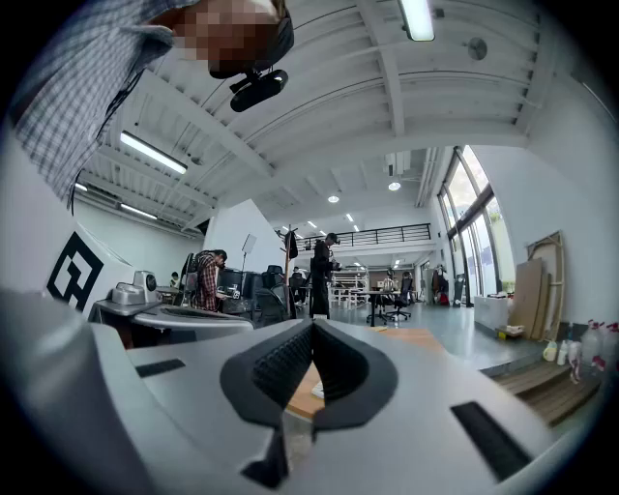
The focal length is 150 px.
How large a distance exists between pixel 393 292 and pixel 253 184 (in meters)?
2.873

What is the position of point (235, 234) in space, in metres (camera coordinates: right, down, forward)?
(-2.018, -0.354, 3.512)

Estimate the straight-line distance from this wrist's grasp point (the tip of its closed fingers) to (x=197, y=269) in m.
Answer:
1.842

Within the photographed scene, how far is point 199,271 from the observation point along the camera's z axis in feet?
4.527

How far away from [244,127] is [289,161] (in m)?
0.811

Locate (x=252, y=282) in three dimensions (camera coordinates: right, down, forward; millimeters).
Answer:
(-1608, 921, 3663)

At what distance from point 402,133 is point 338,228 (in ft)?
16.325

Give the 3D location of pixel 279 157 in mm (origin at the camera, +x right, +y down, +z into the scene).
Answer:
(-530, -1401, 2006)

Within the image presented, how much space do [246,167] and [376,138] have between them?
203.4 cm

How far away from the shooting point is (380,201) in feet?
18.273

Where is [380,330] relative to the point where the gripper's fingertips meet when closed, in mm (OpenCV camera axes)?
(511, 566, 856)

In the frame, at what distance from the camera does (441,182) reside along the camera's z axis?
378.0cm

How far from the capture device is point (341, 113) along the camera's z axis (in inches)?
51.97

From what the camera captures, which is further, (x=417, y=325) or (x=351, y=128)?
(x=417, y=325)

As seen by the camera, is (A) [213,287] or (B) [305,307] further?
(B) [305,307]

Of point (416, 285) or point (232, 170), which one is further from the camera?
point (416, 285)

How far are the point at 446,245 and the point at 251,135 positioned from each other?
20.098ft

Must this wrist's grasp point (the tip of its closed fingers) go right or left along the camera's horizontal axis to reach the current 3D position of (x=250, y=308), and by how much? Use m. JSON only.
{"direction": "left", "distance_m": 0.833}

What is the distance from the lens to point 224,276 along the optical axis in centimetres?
287.8

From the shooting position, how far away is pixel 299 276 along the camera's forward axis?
13.623ft

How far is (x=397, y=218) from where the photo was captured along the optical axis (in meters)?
5.532

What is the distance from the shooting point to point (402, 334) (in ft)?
2.752

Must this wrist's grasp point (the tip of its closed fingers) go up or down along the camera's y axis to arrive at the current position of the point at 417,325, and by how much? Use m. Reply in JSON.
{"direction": "down", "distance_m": 1.467}

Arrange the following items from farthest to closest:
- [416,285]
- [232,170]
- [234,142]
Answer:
[416,285], [232,170], [234,142]

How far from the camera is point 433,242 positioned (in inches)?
185.98

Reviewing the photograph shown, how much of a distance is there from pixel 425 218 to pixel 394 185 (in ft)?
6.187

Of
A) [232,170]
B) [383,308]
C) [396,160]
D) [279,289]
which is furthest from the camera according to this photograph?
[396,160]
